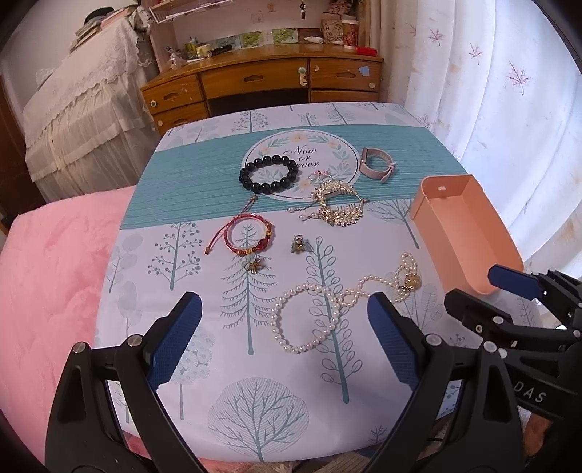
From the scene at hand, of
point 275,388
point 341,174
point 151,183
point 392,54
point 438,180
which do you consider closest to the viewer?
point 275,388

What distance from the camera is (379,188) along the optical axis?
0.315 meters

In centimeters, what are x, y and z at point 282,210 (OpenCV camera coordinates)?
(-0.4, -2.5, 30.4)

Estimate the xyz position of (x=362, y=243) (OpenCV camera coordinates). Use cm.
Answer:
(9.4, 1.8, 26.2)

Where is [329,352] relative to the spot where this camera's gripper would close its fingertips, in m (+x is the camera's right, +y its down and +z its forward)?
(0.044, 0.086, 0.063)

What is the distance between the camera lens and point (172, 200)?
340 mm

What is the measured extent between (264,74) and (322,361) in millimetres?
1042

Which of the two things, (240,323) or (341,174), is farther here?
(341,174)

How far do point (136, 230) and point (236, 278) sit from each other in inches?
7.98

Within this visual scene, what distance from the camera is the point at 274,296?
233 millimetres

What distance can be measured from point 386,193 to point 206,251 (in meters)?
0.267

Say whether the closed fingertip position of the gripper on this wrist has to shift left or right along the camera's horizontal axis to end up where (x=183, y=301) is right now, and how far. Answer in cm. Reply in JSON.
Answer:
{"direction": "left", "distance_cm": 4.9}

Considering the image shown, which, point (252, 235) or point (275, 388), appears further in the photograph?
point (252, 235)

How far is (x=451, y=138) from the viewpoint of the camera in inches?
19.12

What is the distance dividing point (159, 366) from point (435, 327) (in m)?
0.255

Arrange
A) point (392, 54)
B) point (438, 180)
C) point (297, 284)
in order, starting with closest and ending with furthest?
point (297, 284)
point (438, 180)
point (392, 54)

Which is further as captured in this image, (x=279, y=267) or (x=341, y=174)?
(x=341, y=174)

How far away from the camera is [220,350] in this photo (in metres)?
0.201

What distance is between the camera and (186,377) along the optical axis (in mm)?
182

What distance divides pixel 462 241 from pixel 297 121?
1.317 feet

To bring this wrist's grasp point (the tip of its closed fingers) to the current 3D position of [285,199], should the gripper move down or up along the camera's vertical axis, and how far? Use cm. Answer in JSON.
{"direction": "up", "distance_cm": 7.6}

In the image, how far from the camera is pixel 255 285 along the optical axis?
243 millimetres

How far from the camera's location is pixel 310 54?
74.5cm

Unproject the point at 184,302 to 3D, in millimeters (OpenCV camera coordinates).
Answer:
(-49, 36, 98)

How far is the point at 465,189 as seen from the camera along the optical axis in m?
0.279

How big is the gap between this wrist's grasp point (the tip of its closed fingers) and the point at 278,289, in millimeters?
113

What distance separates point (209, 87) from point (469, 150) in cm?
104.6
